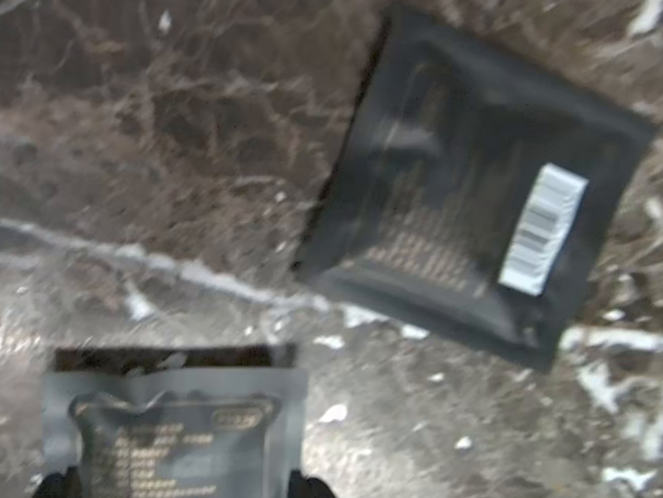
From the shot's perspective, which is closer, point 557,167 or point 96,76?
point 96,76

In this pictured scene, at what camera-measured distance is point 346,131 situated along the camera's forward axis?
15.2 centimetres

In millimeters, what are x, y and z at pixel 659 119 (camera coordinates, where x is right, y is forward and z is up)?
(96, 184, 38)

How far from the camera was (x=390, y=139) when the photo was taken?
0.153m

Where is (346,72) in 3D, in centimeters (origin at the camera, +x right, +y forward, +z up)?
(0.3, 14.9, 4.8)

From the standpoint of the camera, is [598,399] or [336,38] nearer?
[336,38]

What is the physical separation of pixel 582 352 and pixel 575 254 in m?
0.032

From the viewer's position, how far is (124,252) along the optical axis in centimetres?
13.8

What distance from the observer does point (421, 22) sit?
15.1 centimetres

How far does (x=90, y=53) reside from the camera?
0.408 ft

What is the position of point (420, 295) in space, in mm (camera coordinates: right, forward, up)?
(24, 166, -13)

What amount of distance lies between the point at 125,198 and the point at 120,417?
60 mm

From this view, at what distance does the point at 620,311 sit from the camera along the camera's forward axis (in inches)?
7.61

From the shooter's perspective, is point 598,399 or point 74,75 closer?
point 74,75

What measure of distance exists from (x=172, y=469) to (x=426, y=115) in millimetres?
122

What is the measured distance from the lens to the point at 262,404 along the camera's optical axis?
6.18 inches

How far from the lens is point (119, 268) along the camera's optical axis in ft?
0.454

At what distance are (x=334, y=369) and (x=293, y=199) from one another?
0.171 ft

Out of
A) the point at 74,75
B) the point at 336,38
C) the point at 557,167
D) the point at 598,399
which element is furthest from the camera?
the point at 598,399

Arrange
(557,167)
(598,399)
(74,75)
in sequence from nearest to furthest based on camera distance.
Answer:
(74,75)
(557,167)
(598,399)

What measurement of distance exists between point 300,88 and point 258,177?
0.026 meters

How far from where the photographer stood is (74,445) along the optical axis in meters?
0.140

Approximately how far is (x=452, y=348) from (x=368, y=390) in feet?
0.097
